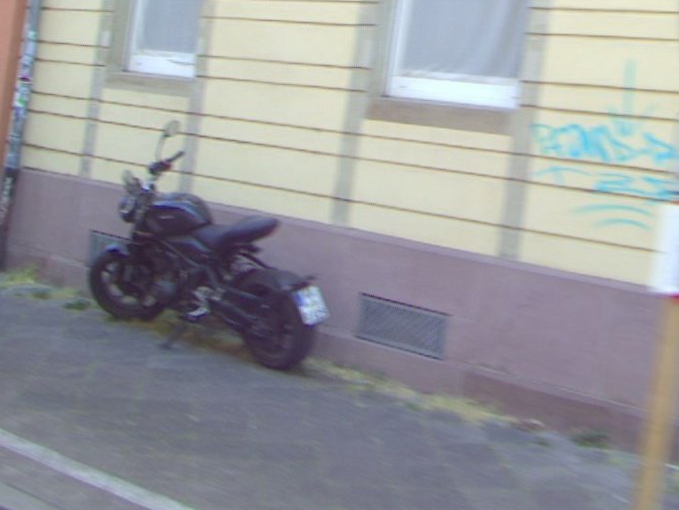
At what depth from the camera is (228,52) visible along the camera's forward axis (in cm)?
727

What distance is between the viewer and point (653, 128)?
5256 mm

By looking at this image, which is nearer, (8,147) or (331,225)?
(331,225)

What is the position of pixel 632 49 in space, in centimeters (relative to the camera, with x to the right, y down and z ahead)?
(165, -111, 533)

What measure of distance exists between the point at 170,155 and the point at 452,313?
9.04 ft

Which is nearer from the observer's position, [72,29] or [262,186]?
[262,186]

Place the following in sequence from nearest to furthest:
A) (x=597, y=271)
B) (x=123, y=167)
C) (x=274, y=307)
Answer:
(x=597, y=271), (x=274, y=307), (x=123, y=167)

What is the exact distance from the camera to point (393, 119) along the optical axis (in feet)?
20.8

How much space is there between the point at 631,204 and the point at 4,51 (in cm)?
578

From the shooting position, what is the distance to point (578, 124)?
5.54 metres

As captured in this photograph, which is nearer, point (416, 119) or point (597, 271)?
point (597, 271)

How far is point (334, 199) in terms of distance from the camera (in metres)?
6.62

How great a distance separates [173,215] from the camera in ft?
21.3

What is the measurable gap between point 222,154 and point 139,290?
3.64 feet

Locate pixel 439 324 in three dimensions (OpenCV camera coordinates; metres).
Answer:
(0.62, 0.41, 6.07)

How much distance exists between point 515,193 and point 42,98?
459 centimetres

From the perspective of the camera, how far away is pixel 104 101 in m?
8.09

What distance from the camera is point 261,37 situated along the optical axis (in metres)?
7.07

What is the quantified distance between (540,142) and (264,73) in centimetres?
227

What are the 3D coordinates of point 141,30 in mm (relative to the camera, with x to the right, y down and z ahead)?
(-1596, -1777, 8211)

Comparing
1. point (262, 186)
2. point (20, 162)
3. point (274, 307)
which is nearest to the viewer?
point (274, 307)

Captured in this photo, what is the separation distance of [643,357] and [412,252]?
5.29 ft

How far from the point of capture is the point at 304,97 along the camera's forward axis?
6.82 meters
